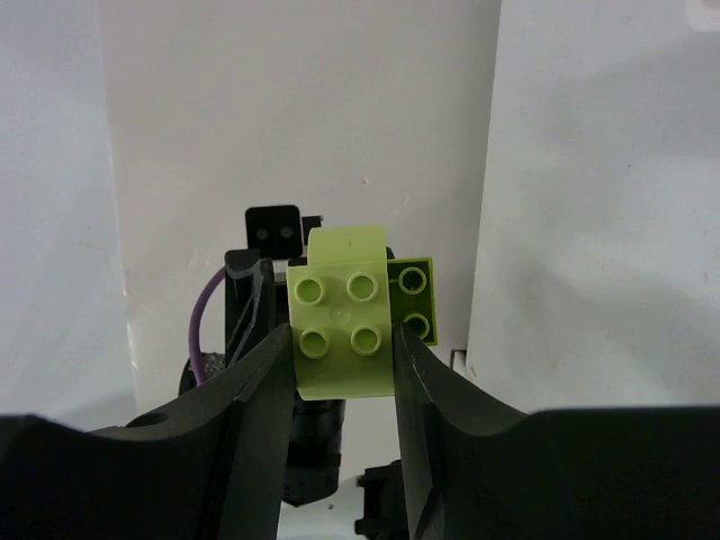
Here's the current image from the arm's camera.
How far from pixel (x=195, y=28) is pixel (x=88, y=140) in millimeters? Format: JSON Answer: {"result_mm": 255}
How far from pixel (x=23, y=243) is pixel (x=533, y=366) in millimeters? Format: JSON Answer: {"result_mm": 819}
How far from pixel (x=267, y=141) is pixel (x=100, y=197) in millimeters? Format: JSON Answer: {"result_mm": 306}
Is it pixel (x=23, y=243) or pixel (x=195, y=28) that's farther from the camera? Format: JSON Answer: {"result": "pixel (x=23, y=243)"}
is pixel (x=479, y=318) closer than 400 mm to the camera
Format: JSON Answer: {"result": false}
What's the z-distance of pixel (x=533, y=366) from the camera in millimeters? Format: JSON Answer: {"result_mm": 415}
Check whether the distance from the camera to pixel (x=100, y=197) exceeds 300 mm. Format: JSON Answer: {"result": true}
